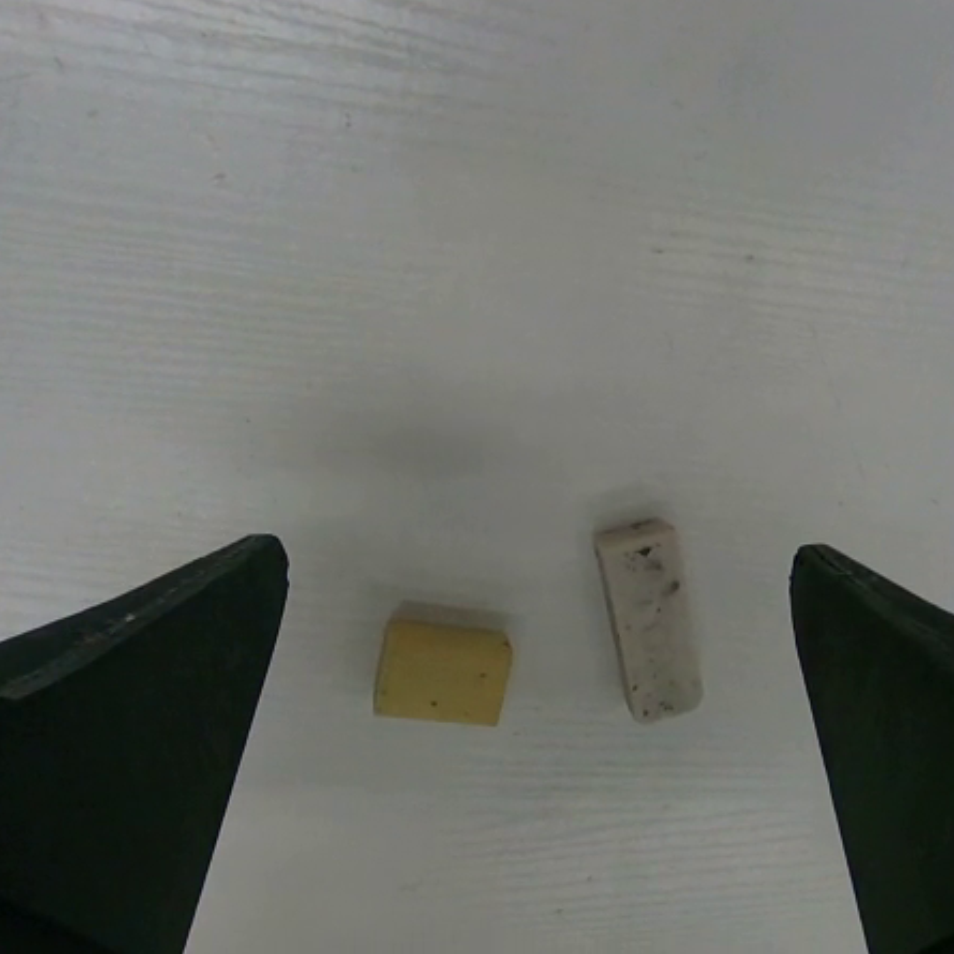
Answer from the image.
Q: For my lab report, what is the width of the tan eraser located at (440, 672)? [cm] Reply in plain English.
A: Probably around 3.2cm.
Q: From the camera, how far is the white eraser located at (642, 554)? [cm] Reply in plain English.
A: The depth is 21.6cm.
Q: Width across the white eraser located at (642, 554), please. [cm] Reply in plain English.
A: Maybe 2.0cm.
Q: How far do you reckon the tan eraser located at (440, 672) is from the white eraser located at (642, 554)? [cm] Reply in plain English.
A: Close to 5.9cm.
